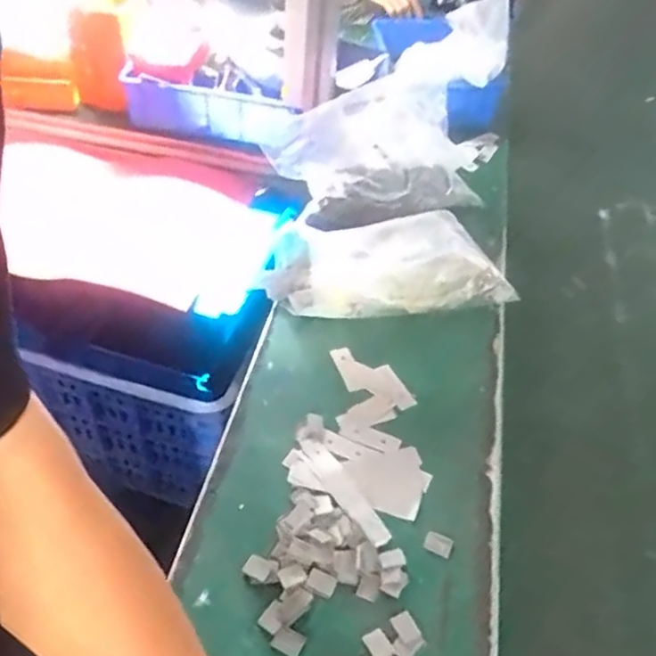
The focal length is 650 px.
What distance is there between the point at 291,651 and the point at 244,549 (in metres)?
0.10

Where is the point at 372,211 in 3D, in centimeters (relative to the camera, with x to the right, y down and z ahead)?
(6.0, -15.9, 89.5)

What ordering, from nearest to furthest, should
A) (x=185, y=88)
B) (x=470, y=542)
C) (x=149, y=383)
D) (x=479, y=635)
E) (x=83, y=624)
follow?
(x=83, y=624), (x=479, y=635), (x=470, y=542), (x=149, y=383), (x=185, y=88)

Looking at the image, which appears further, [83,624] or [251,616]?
[251,616]

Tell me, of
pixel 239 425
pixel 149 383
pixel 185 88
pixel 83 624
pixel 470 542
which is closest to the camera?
pixel 83 624

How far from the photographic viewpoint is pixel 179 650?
343 millimetres

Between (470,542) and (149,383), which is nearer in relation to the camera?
(470,542)

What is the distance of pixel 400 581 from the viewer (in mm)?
575

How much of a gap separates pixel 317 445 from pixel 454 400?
163mm

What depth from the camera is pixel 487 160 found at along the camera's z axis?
1019mm

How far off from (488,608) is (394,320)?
0.34 meters

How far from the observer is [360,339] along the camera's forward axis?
774 millimetres

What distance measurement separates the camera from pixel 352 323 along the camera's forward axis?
788mm

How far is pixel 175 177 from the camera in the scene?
108.6 centimetres

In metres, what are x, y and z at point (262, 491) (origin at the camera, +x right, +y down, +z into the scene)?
(-0.064, 0.160, 0.639)

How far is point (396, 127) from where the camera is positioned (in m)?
1.00

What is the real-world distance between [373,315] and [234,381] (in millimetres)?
225

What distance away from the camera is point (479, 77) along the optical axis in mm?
1064

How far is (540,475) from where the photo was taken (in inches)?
35.04

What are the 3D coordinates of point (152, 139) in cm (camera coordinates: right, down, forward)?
(-28.7, -30.9, 107.2)

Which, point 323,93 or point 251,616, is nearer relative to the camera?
point 251,616

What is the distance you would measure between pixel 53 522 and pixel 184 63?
87.3cm

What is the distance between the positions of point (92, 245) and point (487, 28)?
0.75 meters
